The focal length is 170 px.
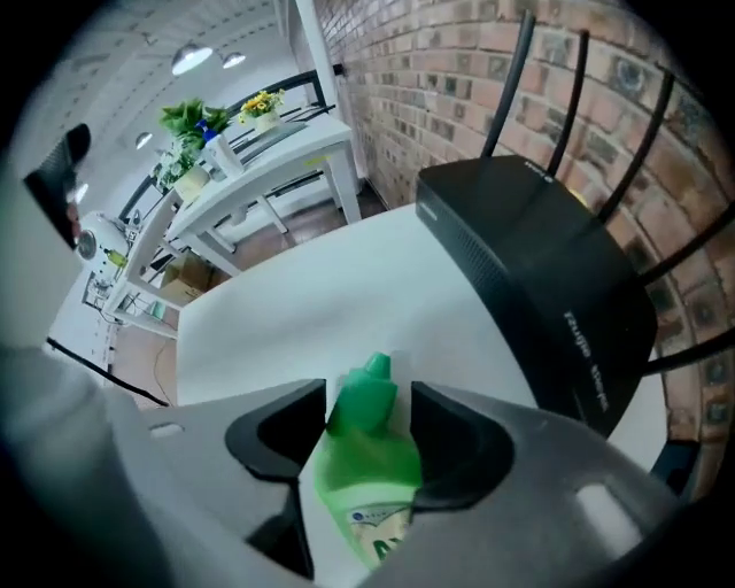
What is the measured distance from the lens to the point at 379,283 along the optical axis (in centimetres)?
14.1

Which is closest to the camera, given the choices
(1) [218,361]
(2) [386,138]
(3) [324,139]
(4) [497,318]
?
(4) [497,318]

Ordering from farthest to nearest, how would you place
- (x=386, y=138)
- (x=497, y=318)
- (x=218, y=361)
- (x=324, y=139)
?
(x=386, y=138) → (x=324, y=139) → (x=218, y=361) → (x=497, y=318)

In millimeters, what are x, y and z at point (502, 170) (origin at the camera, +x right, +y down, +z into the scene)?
(127, -119, 120)

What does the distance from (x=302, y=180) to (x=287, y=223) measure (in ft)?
1.273

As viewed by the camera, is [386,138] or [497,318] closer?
[497,318]

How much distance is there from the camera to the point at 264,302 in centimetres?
15.1

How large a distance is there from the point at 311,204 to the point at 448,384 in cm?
166.0

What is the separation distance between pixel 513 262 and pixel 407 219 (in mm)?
108

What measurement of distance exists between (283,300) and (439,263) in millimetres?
142

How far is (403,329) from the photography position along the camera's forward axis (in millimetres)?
124

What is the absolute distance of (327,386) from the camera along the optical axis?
4.53 inches

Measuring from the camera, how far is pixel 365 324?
0.129 m

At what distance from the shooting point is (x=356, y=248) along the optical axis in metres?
0.159

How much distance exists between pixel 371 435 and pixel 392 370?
1.80 inches

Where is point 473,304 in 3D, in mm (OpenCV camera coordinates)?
(81, 7, 123)

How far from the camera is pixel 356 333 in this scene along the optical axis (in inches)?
5.02

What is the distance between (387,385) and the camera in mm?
89

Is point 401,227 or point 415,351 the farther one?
point 401,227

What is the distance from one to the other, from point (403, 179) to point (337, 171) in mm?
437

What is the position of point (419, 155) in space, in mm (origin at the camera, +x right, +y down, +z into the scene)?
(177, -492, 504)

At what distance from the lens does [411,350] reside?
0.117 metres

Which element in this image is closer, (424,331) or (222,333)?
(424,331)
